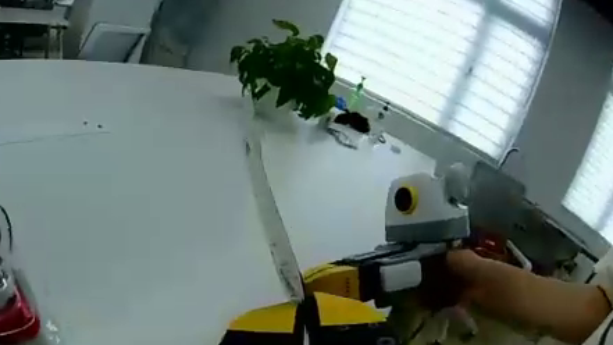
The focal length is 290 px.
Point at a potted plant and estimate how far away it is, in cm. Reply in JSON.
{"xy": [288, 74], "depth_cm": 87.1}
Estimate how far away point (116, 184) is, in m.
0.369
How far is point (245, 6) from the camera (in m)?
2.615
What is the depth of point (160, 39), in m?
3.076
